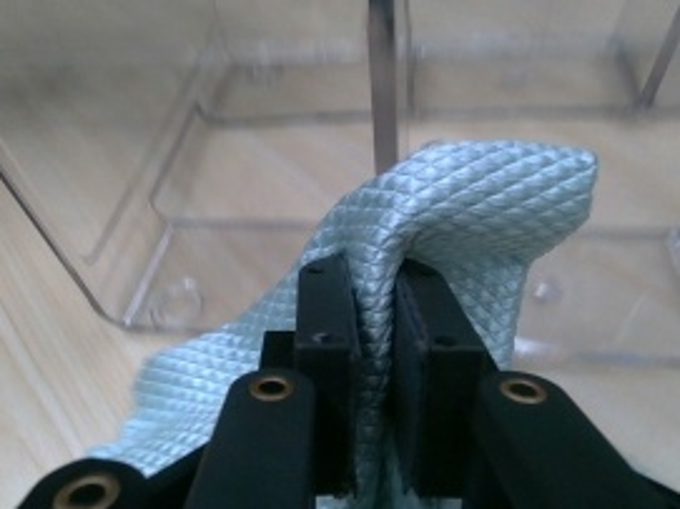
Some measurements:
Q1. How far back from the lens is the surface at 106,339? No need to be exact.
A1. 6 in.

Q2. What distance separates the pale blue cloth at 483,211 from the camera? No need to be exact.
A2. 4 in.

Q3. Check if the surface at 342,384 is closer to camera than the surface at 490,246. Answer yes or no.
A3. Yes.

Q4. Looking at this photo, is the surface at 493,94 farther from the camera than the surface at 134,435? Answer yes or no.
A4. Yes.

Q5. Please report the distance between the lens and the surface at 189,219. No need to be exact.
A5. 7 in.

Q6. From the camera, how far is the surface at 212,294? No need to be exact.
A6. 6 in.

